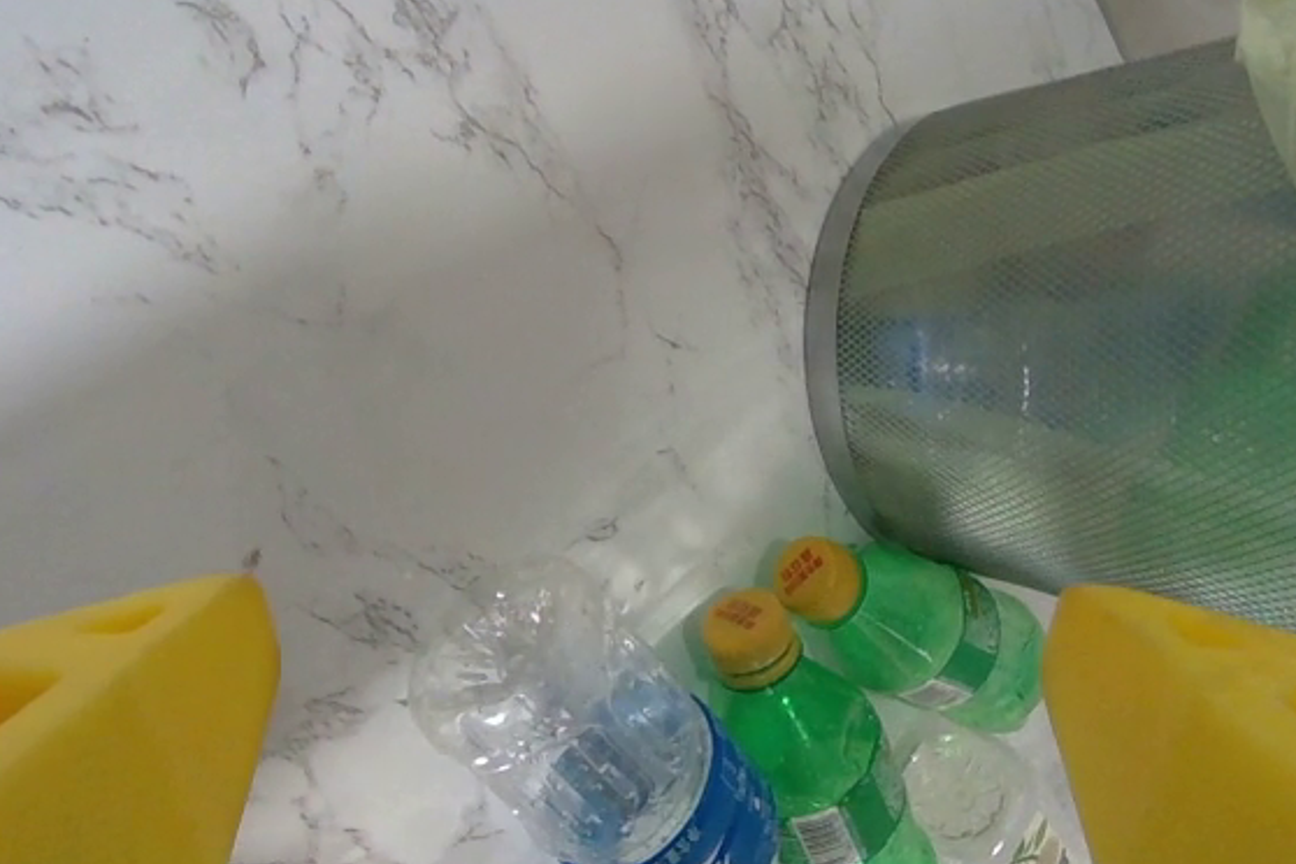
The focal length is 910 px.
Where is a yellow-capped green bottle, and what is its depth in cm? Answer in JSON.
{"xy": [923, 635], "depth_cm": 34.3}
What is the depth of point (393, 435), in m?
0.265
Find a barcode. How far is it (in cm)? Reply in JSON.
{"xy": [825, 839], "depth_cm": 30.8}
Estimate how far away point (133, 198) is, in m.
0.221
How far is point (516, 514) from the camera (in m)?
0.292
